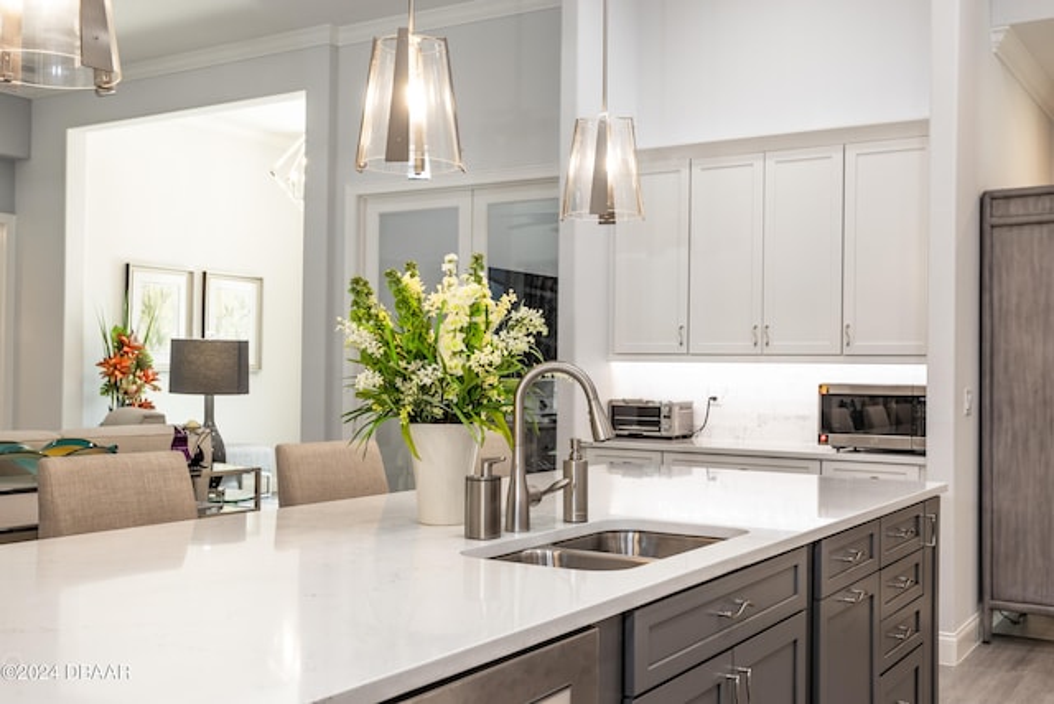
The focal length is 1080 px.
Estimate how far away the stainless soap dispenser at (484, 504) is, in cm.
214.5
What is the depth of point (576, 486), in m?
2.438
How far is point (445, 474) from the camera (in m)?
2.311
